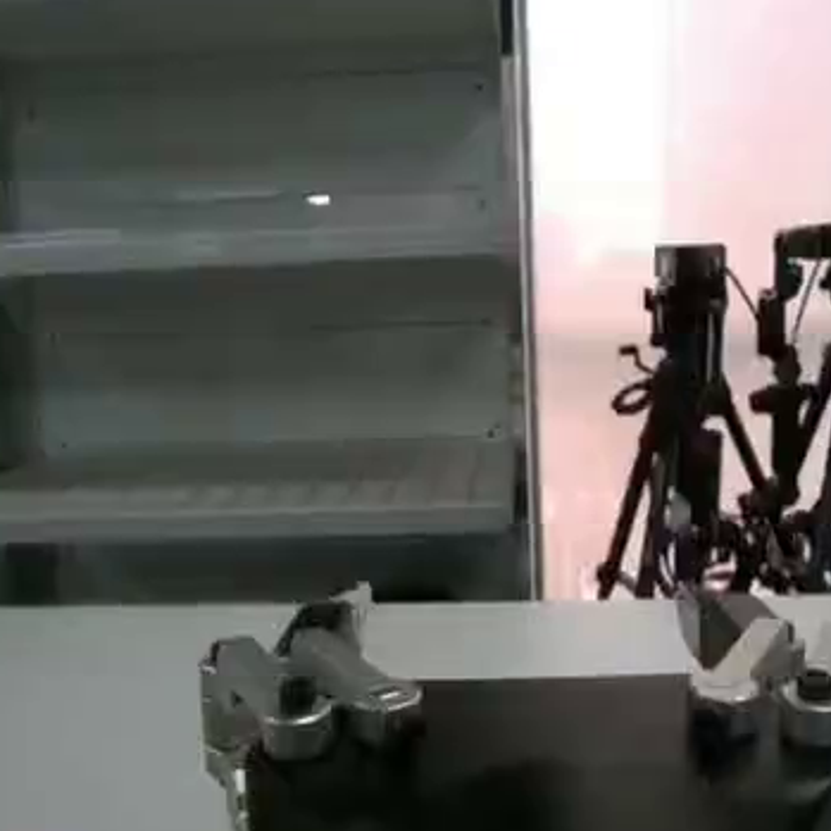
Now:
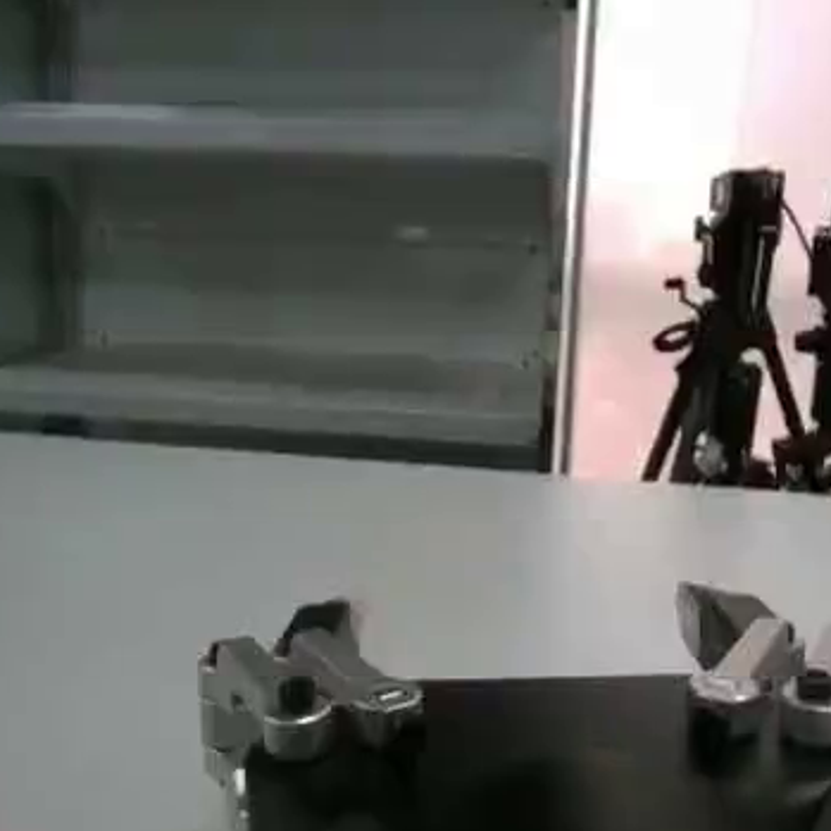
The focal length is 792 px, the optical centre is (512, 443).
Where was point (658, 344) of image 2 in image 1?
[617, 406]
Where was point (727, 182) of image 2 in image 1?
[670, 253]
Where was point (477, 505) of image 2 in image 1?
[477, 648]
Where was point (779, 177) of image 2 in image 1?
[721, 251]
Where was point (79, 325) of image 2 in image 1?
[34, 435]
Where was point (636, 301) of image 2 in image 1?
[592, 363]
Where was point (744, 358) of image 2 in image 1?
[704, 426]
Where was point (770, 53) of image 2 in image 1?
[696, 116]
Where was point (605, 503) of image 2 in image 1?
[599, 630]
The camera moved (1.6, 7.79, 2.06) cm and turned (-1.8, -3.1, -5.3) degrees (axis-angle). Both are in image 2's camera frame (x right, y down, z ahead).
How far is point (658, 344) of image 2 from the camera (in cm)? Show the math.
Match in image 1: (617, 406)
Lens distortion: small
With the camera's turn undone = (617, 406) rotated by (1.8, 3.1, 5.3) degrees = (665, 393)
Shift in y = 393 - 344 = 49 px
Pixels from centre = 393 - 443 = -50 px
Depth = (focal length * move down - pixels from centre * move ahead) / shift = (792 * 7.79 - (-50) * 2.06) / 49 = (6169.68 - (-103)) / 49 = 6272.68 / 49 = 128.0 cm
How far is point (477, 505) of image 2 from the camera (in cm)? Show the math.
Match in image 1: (477, 648)
Lens distortion: small
With the camera's turn undone = (477, 648) rotated by (1.8, 3.1, 5.3) degrees = (502, 619)
Shift in y = 619 - 505 = 114 px
Pixels from centre = 619 - 443 = 176 px
Depth = (focal length * move down - pixels from centre * move ahead) / shift = (792 * 7.79 - 176 * 2.06) / 114 = (6169.68 - 362.56) / 114 = 5807.12 / 114 = 50.9 cm
